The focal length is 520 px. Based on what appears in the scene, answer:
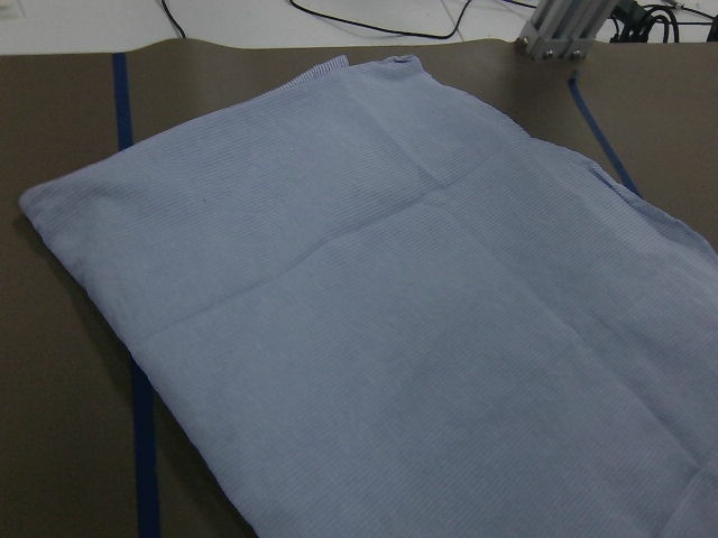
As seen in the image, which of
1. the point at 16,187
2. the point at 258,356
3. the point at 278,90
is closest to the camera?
the point at 258,356

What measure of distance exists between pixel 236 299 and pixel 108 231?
8.8 cm

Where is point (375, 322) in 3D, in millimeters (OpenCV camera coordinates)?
(10, 32, 333)

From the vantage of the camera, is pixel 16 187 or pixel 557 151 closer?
pixel 16 187

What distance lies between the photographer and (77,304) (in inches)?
11.95

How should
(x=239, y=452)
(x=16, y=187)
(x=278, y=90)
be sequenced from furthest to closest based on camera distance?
(x=278, y=90), (x=16, y=187), (x=239, y=452)

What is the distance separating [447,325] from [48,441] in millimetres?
235

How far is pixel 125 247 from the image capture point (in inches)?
12.33

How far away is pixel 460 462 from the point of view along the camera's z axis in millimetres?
297

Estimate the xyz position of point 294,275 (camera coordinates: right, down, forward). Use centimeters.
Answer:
(-4.2, 0.2, 33.9)

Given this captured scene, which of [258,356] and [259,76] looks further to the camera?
[259,76]

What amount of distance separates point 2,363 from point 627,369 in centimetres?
37.9

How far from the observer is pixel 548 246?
1.292 ft

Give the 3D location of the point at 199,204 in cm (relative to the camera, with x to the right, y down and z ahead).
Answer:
(-10.8, -4.5, 35.1)

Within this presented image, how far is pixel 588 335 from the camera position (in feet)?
1.178

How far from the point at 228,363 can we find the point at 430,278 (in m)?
0.145

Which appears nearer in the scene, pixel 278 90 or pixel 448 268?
pixel 448 268

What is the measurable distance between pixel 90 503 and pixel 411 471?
6.47 inches

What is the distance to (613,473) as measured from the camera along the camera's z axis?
309 mm

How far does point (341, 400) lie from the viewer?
0.991 feet

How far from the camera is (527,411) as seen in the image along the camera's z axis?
32.1 cm

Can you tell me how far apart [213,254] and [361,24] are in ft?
1.498

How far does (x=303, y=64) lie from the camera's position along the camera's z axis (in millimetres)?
447
